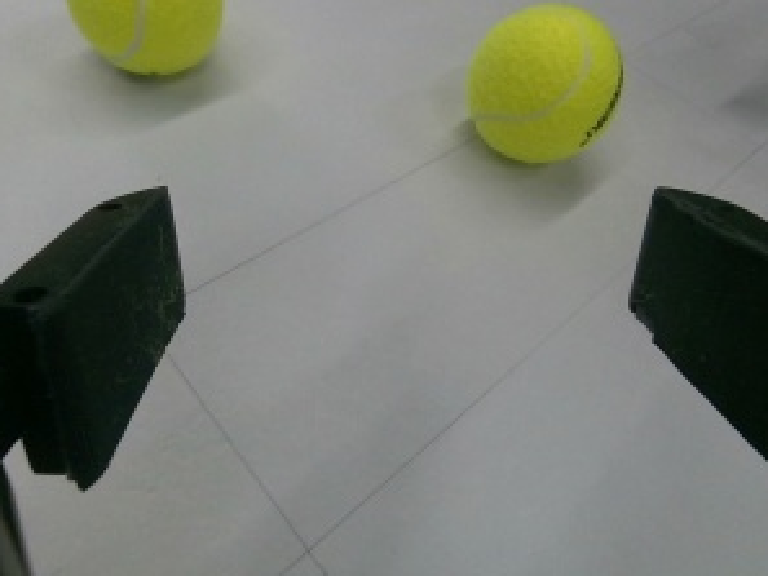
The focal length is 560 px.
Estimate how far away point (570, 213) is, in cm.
24.3
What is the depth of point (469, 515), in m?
0.159
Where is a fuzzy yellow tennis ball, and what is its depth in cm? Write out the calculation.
Location: (544, 78)
Edges: (545, 6), (545, 161)
Apparent span = 161 - 6 = 155 px
Real span ≈ 6.1 cm
Distance = focal length × real span / apparent span = 560 × 6.1 / 155 = 22.0 cm
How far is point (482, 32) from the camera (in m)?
0.325
